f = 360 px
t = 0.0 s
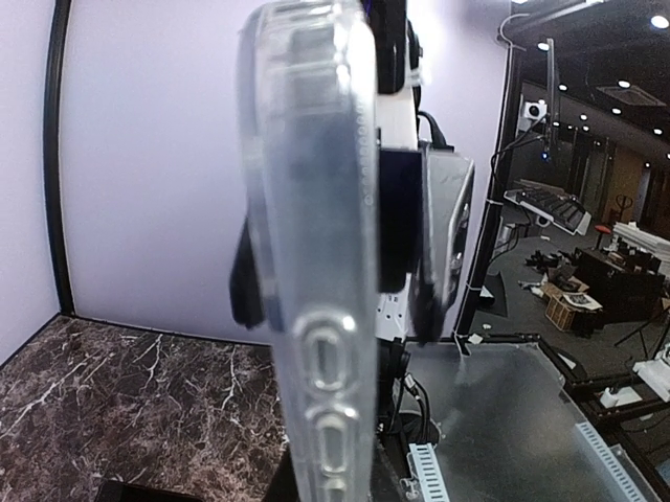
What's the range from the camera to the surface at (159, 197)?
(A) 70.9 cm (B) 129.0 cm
A
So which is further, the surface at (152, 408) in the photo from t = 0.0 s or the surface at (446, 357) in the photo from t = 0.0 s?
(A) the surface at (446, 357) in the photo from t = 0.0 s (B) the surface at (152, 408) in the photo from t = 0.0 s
A
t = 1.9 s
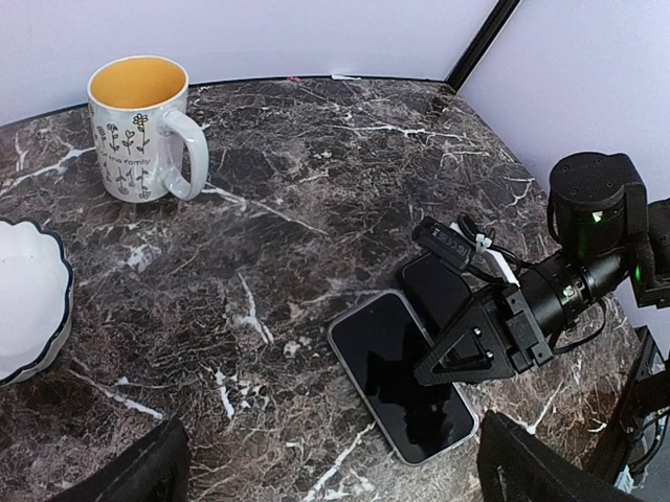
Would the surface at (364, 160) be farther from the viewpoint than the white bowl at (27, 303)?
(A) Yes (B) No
A
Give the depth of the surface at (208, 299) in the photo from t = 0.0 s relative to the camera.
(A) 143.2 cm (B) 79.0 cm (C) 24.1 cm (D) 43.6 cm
B
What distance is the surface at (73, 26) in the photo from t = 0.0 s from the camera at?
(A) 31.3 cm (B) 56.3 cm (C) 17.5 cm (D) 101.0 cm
B
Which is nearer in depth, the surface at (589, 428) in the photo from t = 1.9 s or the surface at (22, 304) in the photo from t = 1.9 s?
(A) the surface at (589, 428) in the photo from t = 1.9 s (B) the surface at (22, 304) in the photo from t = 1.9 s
B
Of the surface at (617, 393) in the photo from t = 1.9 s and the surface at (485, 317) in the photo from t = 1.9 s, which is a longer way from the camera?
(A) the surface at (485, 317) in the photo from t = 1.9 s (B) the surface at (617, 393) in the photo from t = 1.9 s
B
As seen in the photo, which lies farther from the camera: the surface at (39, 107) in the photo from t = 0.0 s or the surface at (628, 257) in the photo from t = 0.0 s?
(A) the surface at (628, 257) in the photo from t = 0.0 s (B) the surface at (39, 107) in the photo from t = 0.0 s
A
